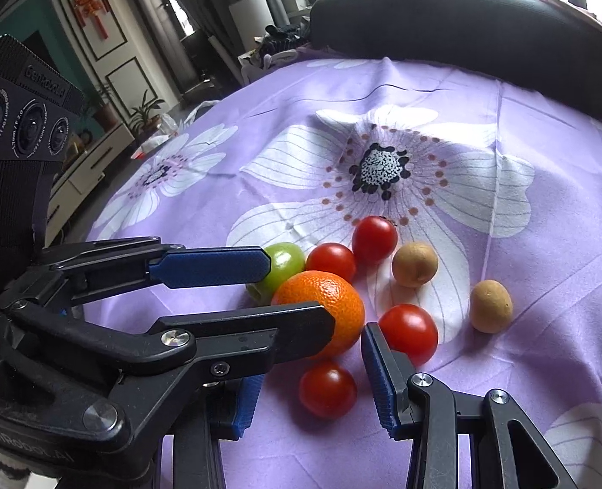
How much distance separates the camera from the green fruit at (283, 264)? 15.0 centimetres
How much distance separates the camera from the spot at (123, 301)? 16.1 centimetres
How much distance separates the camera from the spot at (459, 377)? 10.1 centimetres
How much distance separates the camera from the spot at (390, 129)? 20.2 centimetres
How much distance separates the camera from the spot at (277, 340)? 7.3 centimetres
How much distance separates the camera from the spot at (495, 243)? 13.1 centimetres
